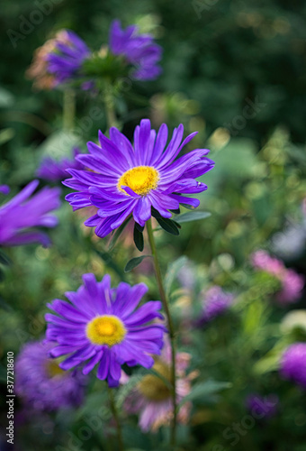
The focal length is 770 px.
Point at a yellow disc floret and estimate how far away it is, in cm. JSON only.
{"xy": [139, 179], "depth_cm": 35.9}
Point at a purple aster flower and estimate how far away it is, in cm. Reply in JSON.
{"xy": [137, 177], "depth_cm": 36.2}
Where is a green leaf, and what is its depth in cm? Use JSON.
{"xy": [205, 390], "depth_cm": 39.9}
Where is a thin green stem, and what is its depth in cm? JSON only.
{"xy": [170, 326], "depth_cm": 37.2}
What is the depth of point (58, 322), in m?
0.371
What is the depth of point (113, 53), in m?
0.522
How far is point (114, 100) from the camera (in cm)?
51.9
